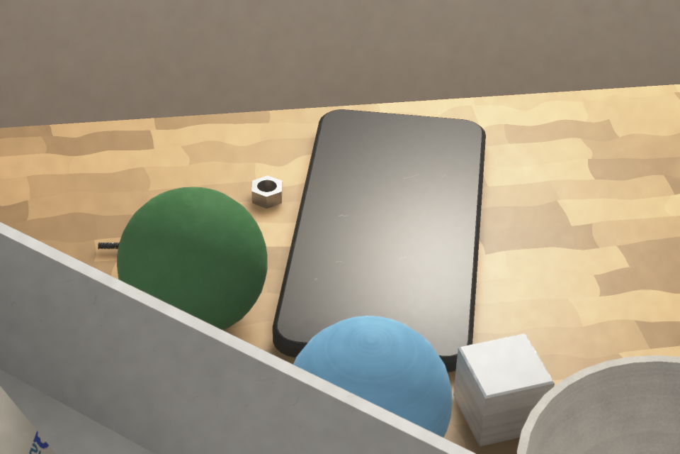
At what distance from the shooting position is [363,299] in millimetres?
538

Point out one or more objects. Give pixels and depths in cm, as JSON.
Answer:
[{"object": "ball", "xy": [195, 254], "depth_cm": 49.5}, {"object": "cube", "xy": [499, 386], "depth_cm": 47.9}]

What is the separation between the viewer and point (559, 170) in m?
0.619

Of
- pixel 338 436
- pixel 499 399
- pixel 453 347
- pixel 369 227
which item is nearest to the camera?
pixel 338 436

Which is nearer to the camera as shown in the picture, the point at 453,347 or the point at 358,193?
the point at 453,347

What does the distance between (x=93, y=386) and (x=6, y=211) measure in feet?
0.448

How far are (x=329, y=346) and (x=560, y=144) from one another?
0.223 metres

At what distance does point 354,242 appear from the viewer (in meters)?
0.565

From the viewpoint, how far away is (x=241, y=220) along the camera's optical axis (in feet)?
1.672

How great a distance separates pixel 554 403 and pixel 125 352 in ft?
0.477

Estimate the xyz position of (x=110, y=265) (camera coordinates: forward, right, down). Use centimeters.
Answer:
(56.4, -9.4, 1.6)

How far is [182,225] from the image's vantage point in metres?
0.498

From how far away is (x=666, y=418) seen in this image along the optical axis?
1.591ft

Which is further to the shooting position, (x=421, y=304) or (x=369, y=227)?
(x=369, y=227)

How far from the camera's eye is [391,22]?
0.958 m

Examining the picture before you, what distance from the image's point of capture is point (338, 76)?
0.981 metres

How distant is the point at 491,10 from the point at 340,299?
1.551ft

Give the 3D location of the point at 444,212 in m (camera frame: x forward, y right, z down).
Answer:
(0.581, 0.044, -0.006)
